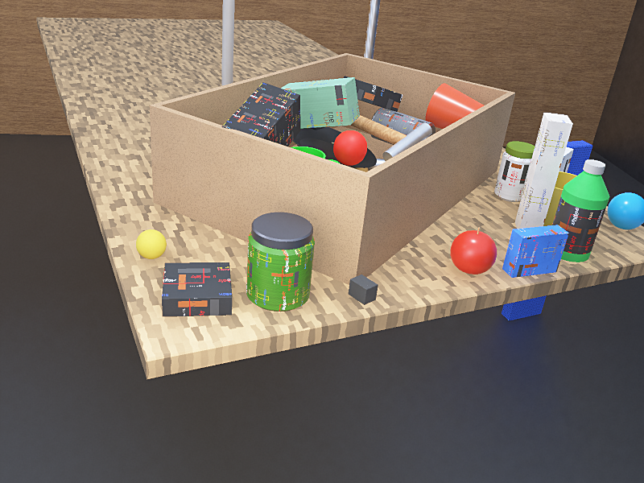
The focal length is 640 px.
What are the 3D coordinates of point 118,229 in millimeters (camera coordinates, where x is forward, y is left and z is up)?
(998, 317, 19)

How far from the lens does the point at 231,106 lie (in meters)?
1.161

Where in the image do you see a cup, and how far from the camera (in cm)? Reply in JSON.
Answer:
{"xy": [449, 106], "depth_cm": 125.9}

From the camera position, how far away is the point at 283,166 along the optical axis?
2.962ft

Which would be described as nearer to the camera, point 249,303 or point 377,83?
point 249,303

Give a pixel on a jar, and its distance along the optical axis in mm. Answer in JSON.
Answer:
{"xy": [279, 261], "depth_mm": 799}

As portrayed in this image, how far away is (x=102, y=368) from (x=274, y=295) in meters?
1.385

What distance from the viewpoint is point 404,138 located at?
3.837 feet

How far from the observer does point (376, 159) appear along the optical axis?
4.114 feet

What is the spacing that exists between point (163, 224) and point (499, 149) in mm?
709

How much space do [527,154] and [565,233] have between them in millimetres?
258

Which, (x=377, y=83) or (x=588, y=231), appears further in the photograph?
(x=377, y=83)

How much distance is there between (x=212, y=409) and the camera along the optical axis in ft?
6.232

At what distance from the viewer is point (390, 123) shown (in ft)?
4.241

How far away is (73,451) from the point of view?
1.718 metres

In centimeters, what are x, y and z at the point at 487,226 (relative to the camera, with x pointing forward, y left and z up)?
(112.5, -29.1, 2.6)

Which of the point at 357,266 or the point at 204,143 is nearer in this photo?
the point at 357,266

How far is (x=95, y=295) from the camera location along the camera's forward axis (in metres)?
2.349

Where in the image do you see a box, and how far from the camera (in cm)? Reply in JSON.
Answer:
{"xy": [543, 170], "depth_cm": 105.2}

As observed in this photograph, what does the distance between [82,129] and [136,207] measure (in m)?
0.399
